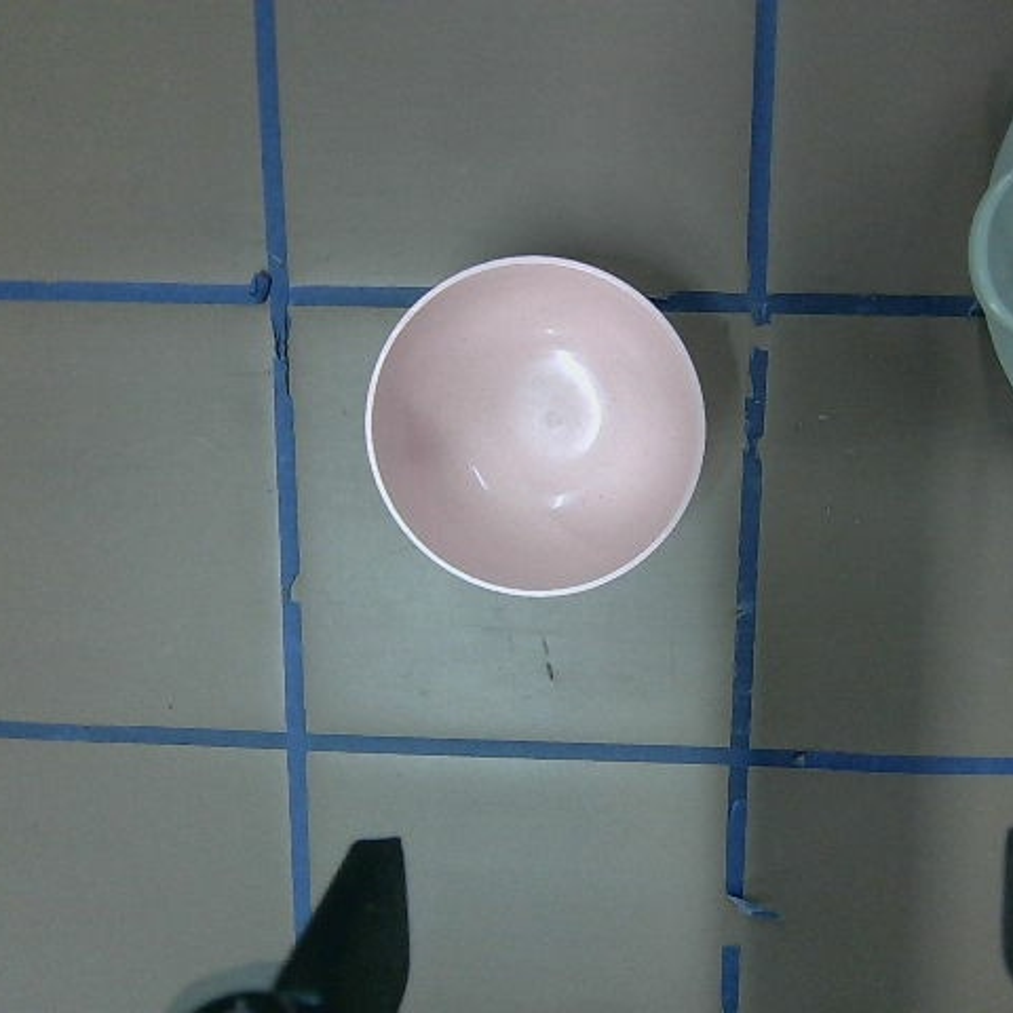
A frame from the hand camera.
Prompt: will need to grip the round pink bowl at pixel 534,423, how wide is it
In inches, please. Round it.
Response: 6 inches

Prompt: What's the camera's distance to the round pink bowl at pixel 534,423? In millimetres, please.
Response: 488 millimetres

